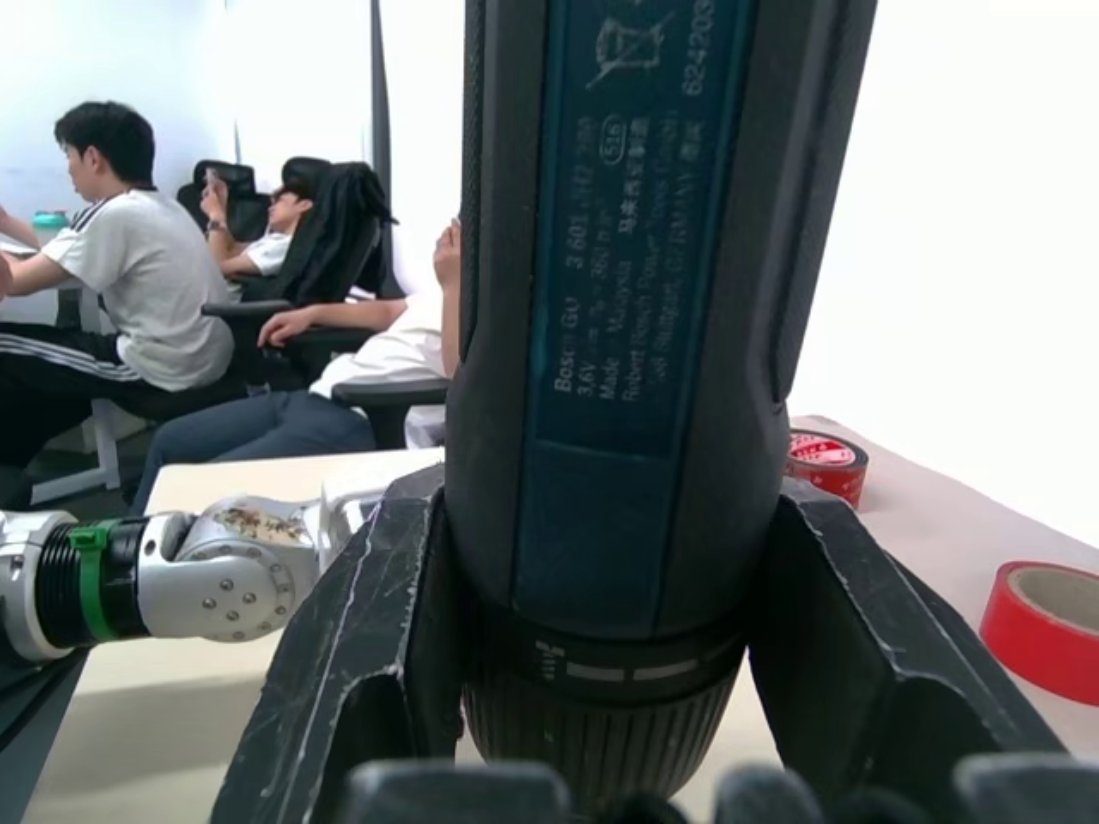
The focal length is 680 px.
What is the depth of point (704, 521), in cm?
6.3
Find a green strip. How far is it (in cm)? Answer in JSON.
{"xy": [90, 541], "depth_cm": 28.8}
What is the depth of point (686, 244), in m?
0.055
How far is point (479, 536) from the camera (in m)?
0.069
